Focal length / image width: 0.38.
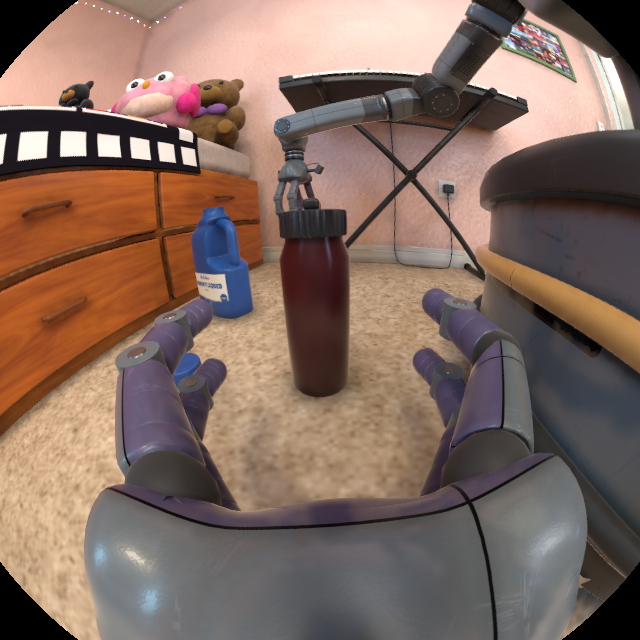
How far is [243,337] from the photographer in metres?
0.436

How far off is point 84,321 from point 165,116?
2.082ft

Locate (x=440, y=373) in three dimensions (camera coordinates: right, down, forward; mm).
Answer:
(73, 32, 131)

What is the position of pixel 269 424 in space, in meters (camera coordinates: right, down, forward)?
(-0.055, 0.113, 0.241)

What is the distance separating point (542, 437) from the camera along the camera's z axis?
80mm

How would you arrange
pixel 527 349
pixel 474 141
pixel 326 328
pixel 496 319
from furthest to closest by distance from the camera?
pixel 474 141 → pixel 326 328 → pixel 496 319 → pixel 527 349

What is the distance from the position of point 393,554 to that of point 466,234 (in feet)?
4.000

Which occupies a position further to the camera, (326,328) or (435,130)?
(435,130)

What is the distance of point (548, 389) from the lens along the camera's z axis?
9.0cm

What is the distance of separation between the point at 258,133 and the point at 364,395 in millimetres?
1272

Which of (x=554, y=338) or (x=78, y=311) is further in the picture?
(x=78, y=311)

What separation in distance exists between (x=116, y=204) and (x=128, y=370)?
1.802 ft

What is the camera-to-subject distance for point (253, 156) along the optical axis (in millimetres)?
991

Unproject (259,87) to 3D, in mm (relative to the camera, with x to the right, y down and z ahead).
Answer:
(-315, -1211, 815)

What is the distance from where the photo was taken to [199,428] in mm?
105

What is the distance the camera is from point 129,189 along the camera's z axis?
37.7cm

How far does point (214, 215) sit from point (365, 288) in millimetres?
455

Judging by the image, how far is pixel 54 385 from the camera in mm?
245

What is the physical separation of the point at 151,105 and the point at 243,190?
0.536 meters

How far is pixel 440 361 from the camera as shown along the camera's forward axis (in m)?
0.144

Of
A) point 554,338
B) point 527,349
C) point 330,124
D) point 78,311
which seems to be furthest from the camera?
point 330,124

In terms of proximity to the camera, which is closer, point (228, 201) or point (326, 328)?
point (326, 328)

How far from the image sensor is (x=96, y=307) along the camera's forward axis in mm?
346
